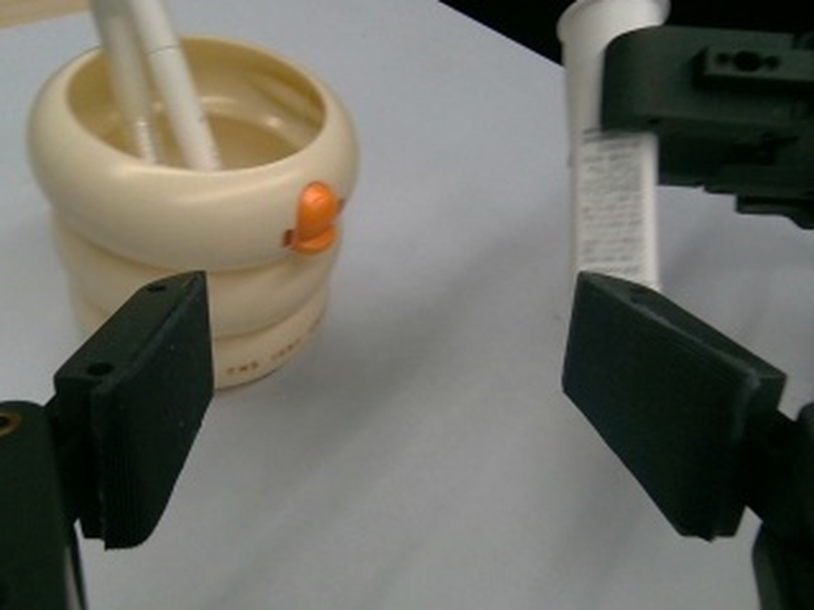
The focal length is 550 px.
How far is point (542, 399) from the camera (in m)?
0.24
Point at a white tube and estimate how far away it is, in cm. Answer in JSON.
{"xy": [611, 156], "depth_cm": 13.6}
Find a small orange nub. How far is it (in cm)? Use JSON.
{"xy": [320, 202], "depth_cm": 15.9}
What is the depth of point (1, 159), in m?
0.28
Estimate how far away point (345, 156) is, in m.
0.17
